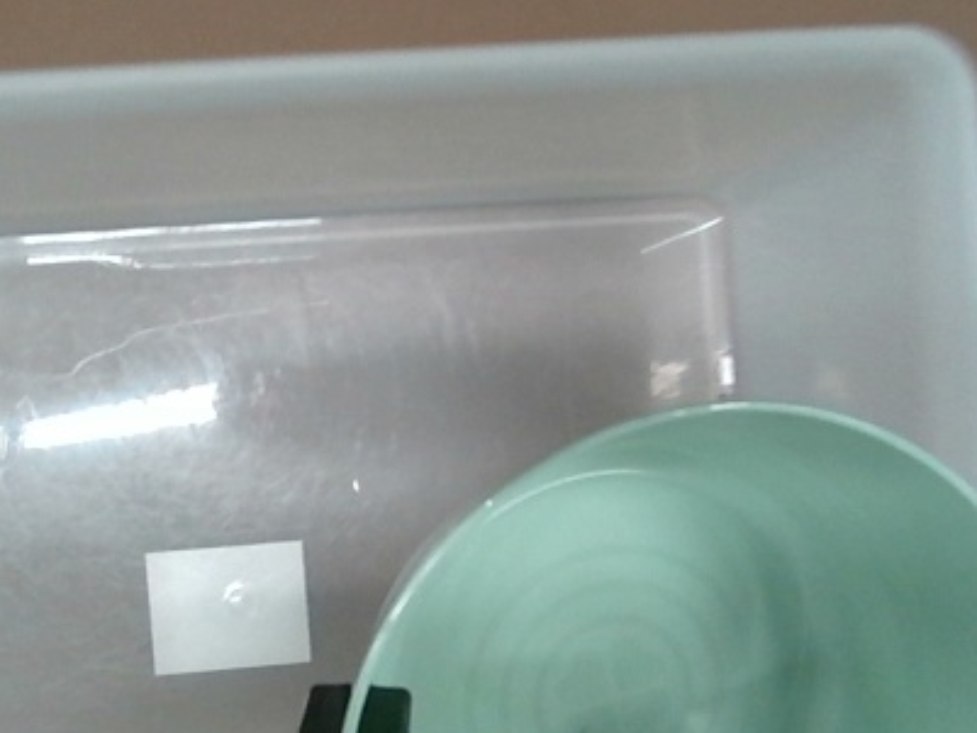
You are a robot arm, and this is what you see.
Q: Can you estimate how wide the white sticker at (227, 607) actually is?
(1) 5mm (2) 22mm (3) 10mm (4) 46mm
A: (4) 46mm
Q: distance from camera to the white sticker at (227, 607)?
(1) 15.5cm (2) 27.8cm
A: (2) 27.8cm
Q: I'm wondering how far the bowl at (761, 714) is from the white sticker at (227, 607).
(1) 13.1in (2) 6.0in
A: (2) 6.0in
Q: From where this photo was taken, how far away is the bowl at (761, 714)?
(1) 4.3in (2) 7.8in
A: (2) 7.8in
